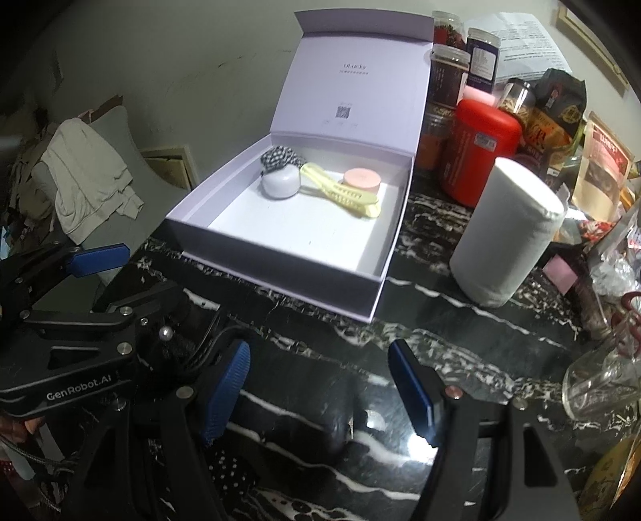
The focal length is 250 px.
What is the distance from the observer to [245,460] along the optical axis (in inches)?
5.51

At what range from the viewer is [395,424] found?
0.156 meters

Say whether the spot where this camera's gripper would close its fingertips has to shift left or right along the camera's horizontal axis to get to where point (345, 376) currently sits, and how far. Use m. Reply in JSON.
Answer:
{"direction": "right", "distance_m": 0.021}

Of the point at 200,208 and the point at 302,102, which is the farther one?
the point at 302,102

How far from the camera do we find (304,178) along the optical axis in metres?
0.340

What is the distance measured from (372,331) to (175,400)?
0.167 meters

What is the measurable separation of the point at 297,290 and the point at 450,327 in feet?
0.483

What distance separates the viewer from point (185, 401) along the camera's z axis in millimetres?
68

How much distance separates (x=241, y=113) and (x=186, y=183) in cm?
42.8

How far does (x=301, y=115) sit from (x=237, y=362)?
1.154ft

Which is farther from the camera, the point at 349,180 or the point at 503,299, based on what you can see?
the point at 349,180

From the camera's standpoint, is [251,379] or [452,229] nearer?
[251,379]

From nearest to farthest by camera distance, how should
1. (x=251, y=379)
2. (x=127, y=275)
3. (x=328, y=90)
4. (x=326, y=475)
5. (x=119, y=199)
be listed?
(x=326, y=475)
(x=251, y=379)
(x=127, y=275)
(x=328, y=90)
(x=119, y=199)

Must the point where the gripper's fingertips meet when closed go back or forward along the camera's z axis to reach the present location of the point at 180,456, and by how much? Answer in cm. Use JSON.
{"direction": "back", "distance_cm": 8.4}

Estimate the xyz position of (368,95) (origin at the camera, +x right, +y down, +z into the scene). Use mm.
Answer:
(72, -259, 275)

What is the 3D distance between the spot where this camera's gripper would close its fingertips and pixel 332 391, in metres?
0.069

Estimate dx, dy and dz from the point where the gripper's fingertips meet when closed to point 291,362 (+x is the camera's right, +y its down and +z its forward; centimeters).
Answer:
(-2.3, 3.2, 6.0)

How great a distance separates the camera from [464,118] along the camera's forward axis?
0.229 m

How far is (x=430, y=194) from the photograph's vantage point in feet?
1.068

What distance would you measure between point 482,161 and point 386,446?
0.337 metres

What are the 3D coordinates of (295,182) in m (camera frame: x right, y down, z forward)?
(-0.028, -0.120, 0.294)

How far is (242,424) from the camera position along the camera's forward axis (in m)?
0.157

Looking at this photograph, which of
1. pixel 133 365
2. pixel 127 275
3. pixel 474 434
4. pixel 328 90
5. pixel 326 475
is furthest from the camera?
pixel 328 90

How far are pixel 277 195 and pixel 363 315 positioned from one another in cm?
18.9

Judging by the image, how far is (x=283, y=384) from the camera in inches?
7.02

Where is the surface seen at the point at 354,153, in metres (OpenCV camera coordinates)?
(0.051, -0.174, 0.314)

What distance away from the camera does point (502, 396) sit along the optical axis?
0.156m
